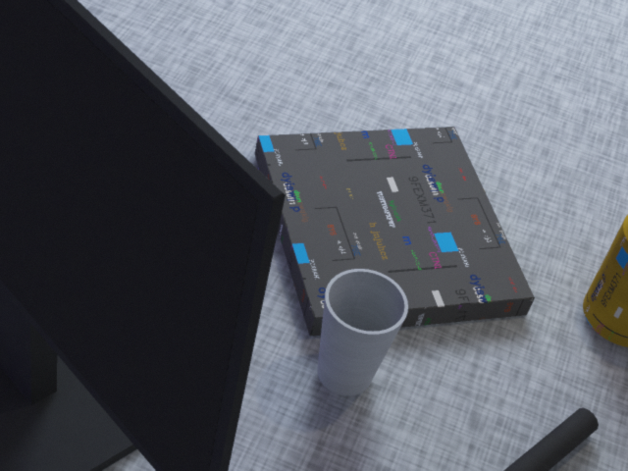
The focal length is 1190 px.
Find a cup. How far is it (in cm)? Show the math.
Location: (363, 310)
Endpoints: (322, 383), (381, 273)
Size in pixels = sqrt((381 - 322)^2 + (383 - 273)^2) = 125 px
True size: about 11.6 cm
Distance from the camera = focal length * true size / size in pixels = 1190 * 11.6 / 125 = 110.4 cm
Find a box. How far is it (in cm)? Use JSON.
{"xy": [392, 222], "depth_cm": 119.5}
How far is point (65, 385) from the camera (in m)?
1.02
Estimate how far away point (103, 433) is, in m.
0.99
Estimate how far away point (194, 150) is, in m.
0.60
